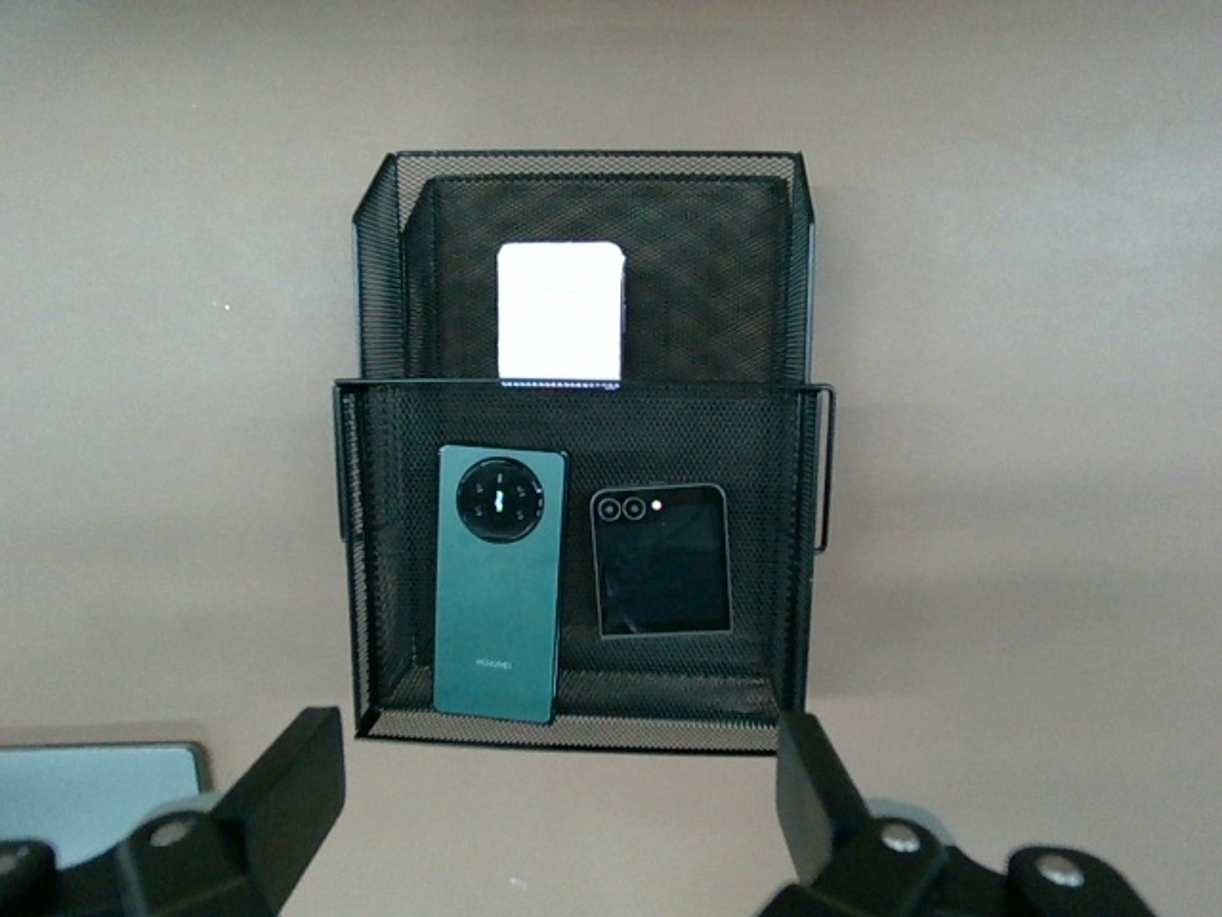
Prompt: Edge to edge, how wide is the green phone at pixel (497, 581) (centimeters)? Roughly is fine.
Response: Around 7 cm

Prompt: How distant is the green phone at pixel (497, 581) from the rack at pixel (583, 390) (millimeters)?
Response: Around 114 mm

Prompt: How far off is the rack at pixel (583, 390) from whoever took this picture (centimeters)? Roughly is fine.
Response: Around 40 cm

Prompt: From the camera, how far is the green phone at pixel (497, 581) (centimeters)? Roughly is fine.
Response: Around 40 cm

